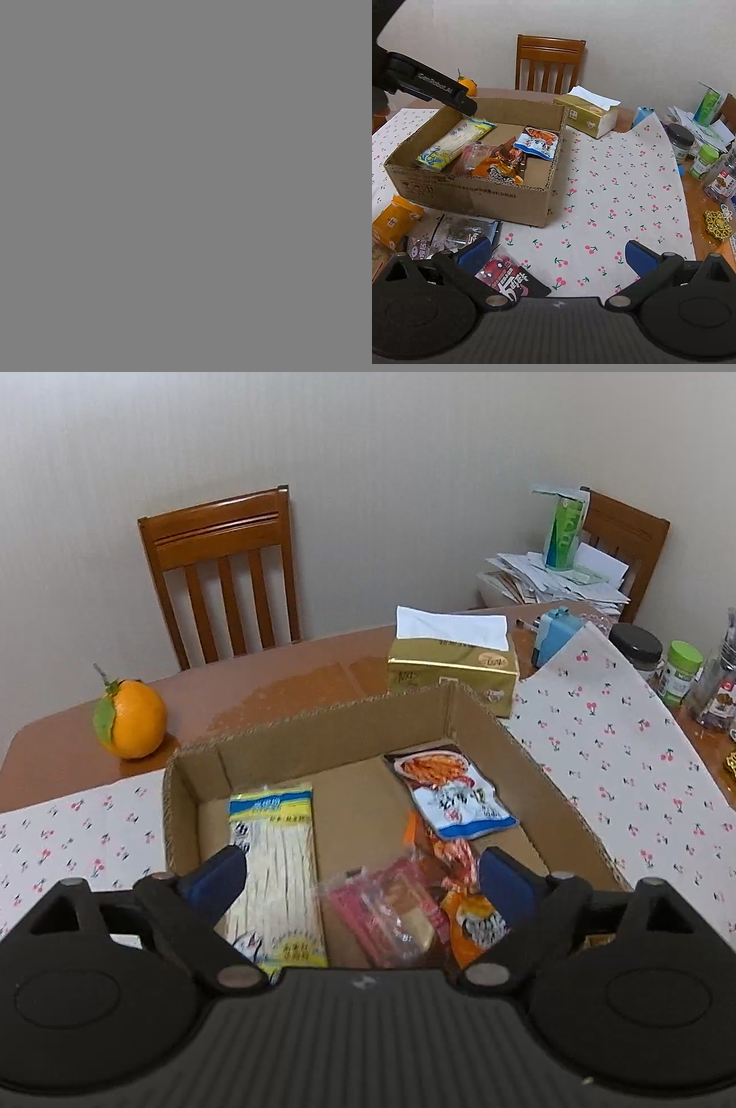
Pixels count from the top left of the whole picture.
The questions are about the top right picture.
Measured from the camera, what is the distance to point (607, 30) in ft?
3.007

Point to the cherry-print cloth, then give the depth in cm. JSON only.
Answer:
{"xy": [622, 179], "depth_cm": 37.1}

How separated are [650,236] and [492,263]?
0.227 metres

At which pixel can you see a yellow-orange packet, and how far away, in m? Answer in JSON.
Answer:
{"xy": [394, 221], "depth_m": 0.225}

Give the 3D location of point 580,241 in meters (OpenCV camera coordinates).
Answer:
(0.036, 0.080, 0.274)

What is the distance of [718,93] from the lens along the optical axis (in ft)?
2.514

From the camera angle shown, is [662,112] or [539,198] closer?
[539,198]

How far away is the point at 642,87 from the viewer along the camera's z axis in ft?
3.654

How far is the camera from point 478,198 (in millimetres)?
250

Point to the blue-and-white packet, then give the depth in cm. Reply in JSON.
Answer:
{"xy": [538, 143], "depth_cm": 36.9}

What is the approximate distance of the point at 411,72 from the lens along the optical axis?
0.379ft

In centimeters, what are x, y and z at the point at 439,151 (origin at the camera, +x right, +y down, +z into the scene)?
(-20.0, -5.5, 32.5)

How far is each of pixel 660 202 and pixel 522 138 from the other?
0.276 m

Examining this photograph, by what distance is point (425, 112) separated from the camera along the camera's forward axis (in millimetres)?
494

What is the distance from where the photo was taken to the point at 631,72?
3.508ft

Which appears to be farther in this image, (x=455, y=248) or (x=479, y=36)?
(x=479, y=36)

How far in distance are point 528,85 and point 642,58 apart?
70.1 centimetres

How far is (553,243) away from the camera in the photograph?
267 millimetres

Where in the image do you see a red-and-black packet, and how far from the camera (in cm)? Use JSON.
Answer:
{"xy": [513, 280], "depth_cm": 21.2}

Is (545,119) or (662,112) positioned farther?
(662,112)

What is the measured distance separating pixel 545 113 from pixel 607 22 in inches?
36.83
